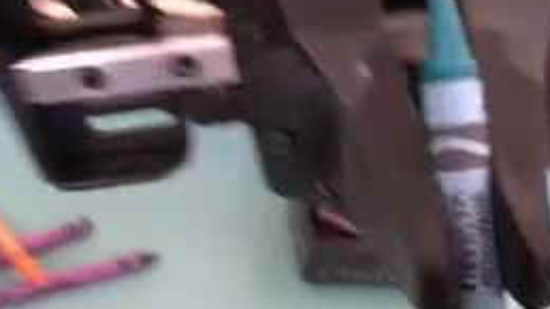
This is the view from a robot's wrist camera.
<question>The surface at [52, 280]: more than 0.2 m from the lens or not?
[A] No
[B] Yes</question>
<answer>B</answer>
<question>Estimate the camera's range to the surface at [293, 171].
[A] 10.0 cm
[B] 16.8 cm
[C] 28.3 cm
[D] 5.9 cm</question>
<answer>B</answer>
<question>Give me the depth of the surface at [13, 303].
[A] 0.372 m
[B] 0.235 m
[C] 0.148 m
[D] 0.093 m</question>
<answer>A</answer>
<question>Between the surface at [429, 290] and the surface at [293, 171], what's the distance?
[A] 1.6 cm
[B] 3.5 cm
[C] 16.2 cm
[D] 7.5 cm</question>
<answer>D</answer>
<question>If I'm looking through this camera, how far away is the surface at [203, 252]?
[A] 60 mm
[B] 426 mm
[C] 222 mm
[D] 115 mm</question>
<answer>B</answer>
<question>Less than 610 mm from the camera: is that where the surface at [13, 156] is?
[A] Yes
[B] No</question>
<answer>A</answer>
